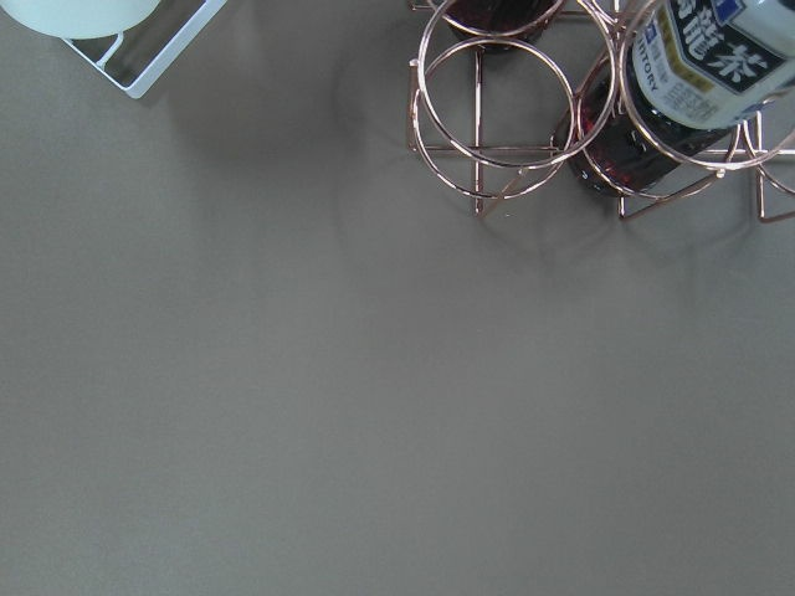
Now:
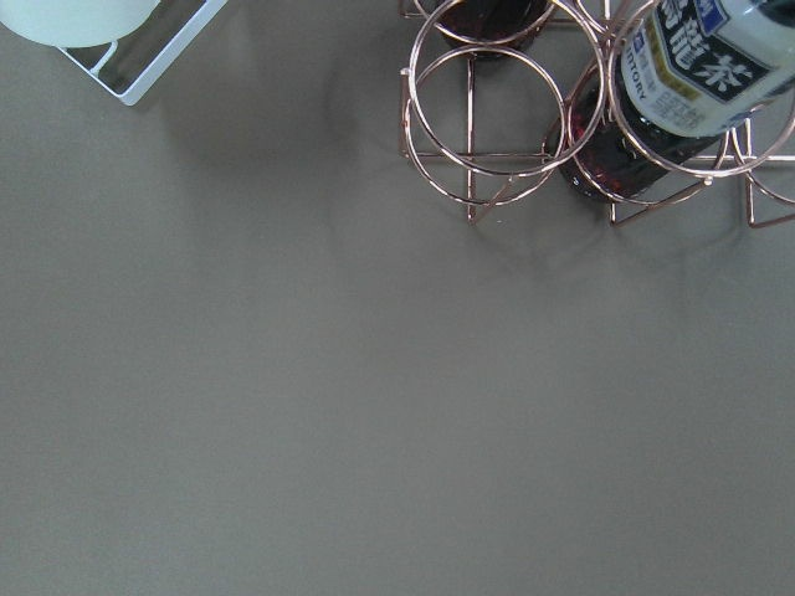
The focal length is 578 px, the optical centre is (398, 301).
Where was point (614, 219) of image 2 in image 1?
[623, 213]
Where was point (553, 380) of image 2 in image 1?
[560, 375]
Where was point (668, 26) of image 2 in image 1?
[682, 16]
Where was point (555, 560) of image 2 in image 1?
[562, 556]
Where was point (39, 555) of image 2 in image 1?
[45, 548]
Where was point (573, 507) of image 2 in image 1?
[580, 503]
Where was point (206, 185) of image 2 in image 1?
[213, 178]
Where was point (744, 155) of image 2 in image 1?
[755, 149]
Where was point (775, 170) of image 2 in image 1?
[786, 164]
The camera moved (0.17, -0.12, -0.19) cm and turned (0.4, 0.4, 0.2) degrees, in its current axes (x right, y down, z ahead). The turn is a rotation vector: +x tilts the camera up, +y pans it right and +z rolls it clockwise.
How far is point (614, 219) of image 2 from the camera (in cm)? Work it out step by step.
Same point in image 1: (623, 213)
Lens distortion: small
With the camera's turn undone = (623, 213) rotated by (-0.4, -0.4, -0.2) degrees = (618, 217)
Disparity in x = 618 − 614 = 4 px, too small to triangulate
Depth by eye ≈ 36.1 cm
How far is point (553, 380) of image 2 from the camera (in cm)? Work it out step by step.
Same point in image 1: (560, 375)
Lens distortion: small
With the camera's turn undone = (560, 375) rotated by (-0.4, -0.4, -0.2) degrees = (556, 378)
Disparity in x = 556 − 553 = 3 px, too small to triangulate
Depth by eye ≈ 35.8 cm
